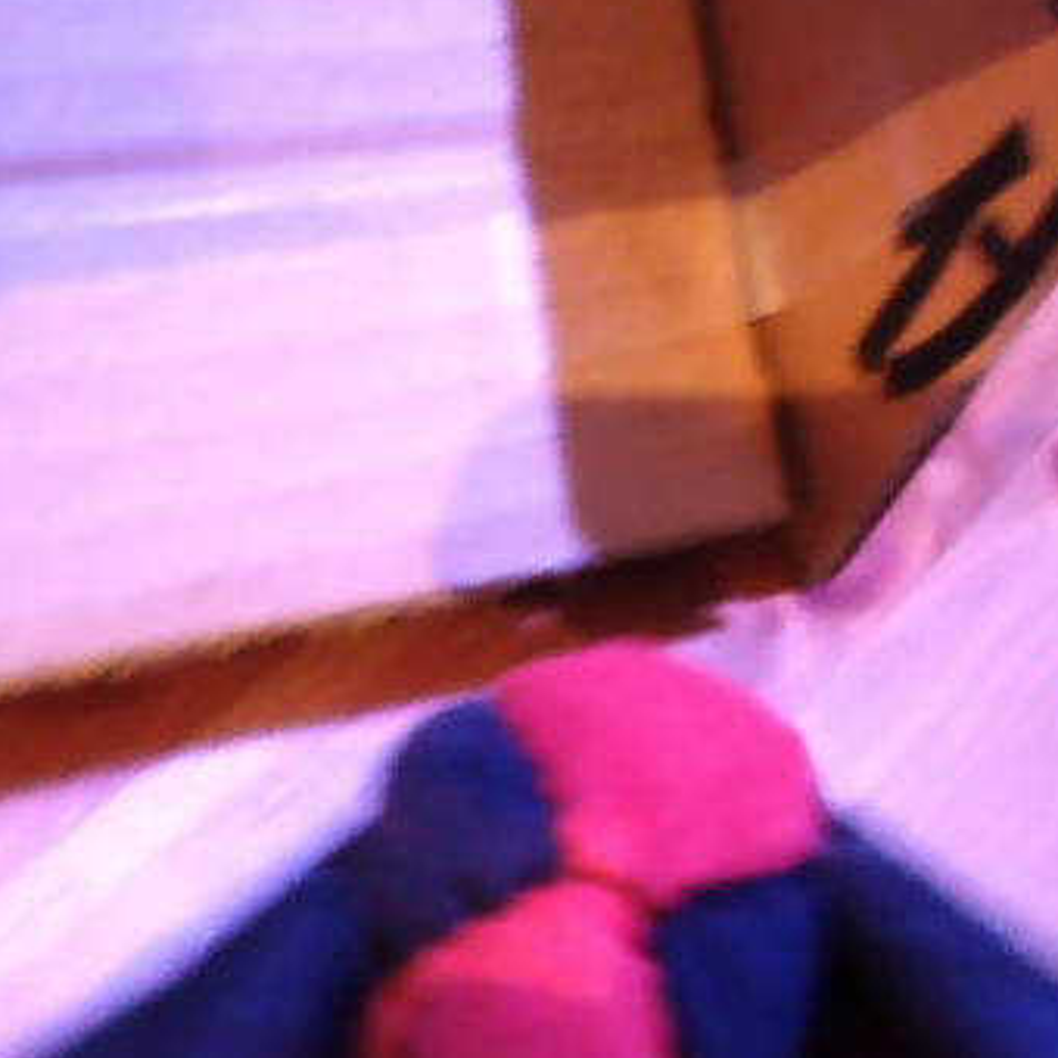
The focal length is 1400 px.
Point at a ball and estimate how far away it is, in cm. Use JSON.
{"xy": [611, 1000], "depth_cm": 8.8}
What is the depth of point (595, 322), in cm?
16.7
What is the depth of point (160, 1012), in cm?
9.1
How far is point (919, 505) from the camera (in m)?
0.197
